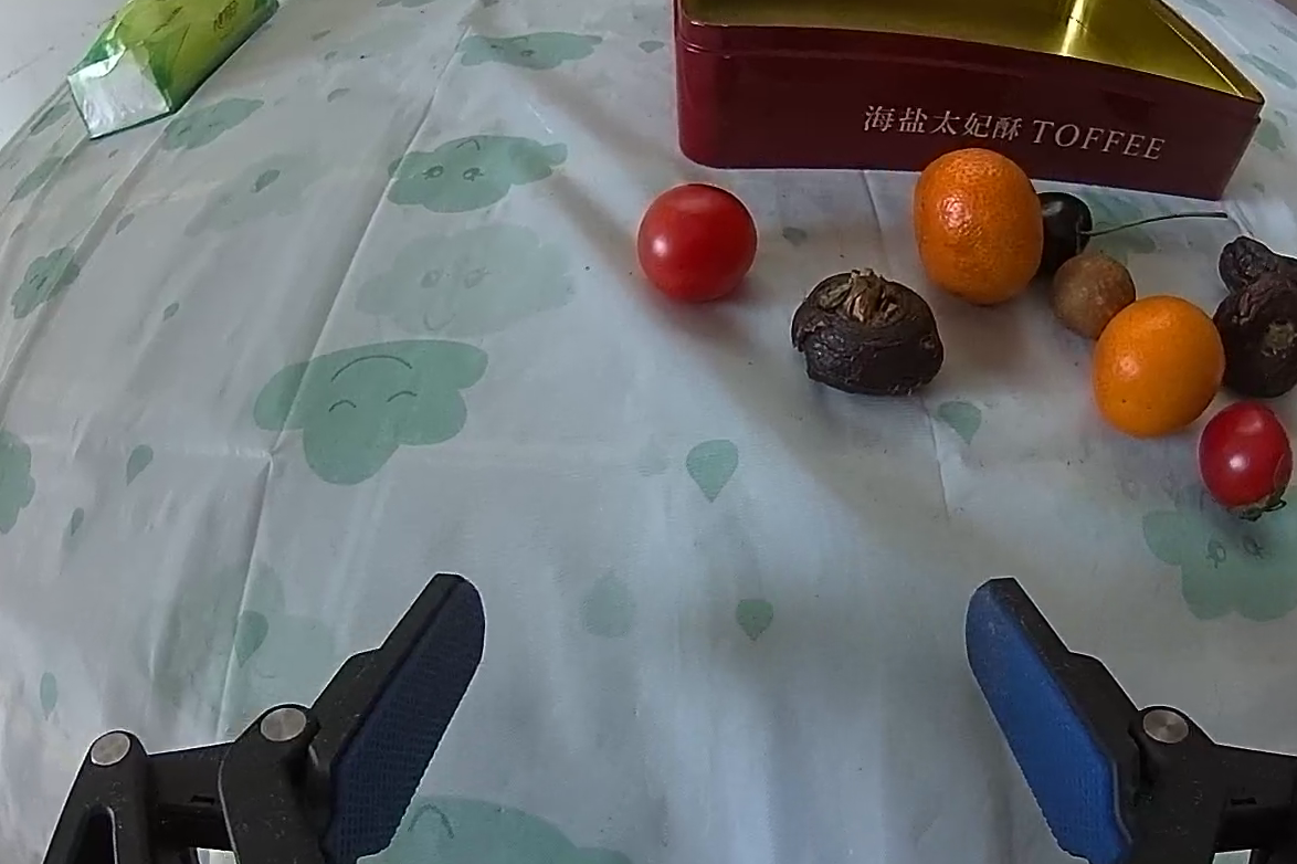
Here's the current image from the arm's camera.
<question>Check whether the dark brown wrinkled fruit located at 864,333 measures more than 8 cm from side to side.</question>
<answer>No</answer>
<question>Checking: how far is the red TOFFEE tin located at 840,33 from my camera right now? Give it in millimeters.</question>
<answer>175 mm</answer>
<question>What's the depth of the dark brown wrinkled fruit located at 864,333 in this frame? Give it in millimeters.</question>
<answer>154 mm</answer>
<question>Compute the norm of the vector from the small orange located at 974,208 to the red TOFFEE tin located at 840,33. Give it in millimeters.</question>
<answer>68 mm</answer>
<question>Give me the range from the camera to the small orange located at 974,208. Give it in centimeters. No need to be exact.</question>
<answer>16 cm</answer>
